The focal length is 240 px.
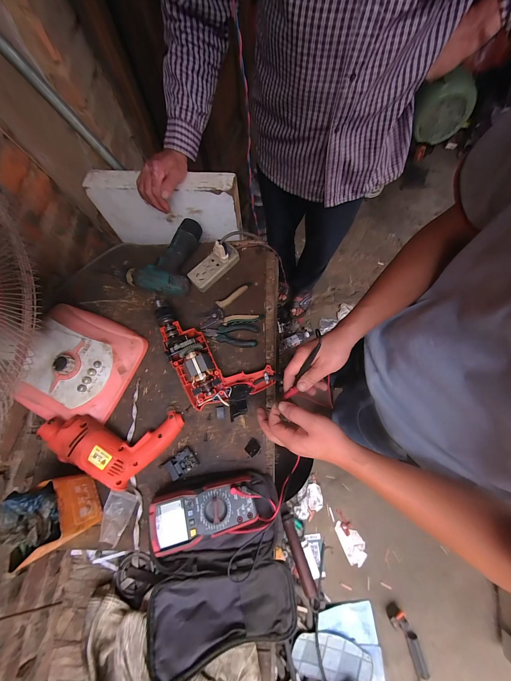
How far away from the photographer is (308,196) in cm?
70.6

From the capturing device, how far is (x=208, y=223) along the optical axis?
64.5cm

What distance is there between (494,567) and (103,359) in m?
0.663

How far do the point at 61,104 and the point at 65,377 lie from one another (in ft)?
1.799

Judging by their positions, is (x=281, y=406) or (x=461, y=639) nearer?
(x=281, y=406)

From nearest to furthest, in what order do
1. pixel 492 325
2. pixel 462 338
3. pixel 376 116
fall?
pixel 492 325, pixel 462 338, pixel 376 116

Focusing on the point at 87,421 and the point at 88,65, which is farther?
the point at 88,65

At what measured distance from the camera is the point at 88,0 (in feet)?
1.803

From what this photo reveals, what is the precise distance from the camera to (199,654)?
0.367 meters

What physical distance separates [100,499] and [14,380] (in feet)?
0.982

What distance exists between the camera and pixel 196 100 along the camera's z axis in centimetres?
52.5

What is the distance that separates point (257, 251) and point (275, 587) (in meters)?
0.693

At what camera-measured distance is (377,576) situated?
1.111 m

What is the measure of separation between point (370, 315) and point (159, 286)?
0.448 m

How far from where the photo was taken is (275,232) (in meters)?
1.454

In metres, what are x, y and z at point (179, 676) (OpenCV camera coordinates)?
(-0.108, 0.480, 0.349)

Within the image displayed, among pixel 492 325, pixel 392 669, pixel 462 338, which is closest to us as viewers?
pixel 492 325

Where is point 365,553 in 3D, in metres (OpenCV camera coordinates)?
(0.513, 0.990, 1.137)

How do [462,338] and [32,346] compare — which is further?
[32,346]

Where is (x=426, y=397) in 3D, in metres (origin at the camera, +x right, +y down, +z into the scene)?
(0.229, 0.076, 0.327)

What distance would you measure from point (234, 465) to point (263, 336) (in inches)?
10.99

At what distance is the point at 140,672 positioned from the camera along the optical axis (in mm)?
359

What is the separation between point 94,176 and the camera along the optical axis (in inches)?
23.05
